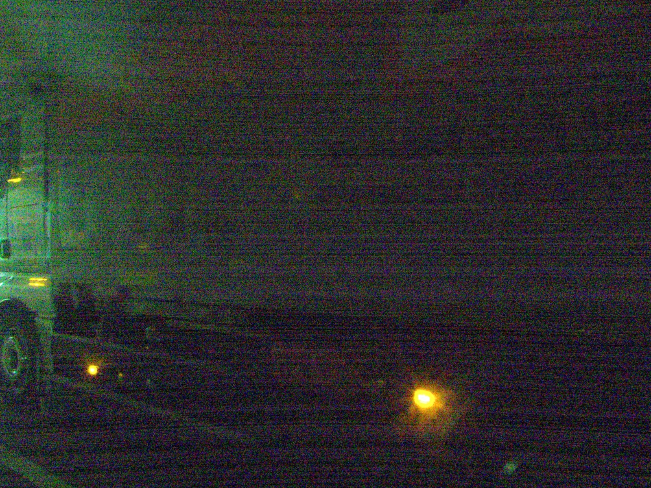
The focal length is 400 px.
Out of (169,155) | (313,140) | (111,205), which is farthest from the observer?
(111,205)

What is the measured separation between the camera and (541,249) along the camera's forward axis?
4.63 feet

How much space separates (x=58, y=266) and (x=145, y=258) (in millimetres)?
1211

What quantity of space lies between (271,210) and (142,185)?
117 cm

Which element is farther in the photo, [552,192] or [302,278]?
[302,278]

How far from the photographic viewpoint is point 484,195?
5.26 feet

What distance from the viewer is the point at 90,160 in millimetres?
3149

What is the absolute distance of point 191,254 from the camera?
2.52 metres

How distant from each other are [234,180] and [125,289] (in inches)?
52.3

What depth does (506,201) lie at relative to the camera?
4.80ft

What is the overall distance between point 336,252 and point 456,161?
67 centimetres

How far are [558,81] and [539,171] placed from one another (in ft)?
0.99

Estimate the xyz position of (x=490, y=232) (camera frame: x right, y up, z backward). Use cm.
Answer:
(62, 4, -149)

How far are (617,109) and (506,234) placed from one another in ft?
1.71

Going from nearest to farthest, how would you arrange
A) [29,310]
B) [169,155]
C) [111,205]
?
[169,155]
[111,205]
[29,310]

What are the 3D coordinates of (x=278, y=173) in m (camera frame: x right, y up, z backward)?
(-0.25, 0.37, -2.16)

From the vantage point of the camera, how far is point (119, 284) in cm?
292

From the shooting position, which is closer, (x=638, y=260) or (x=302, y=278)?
(x=638, y=260)

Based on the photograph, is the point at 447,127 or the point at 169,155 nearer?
the point at 447,127

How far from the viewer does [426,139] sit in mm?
1629

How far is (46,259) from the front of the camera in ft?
11.6

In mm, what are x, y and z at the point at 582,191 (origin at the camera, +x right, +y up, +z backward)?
(901, 176, -1384)

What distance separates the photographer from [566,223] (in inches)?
55.3
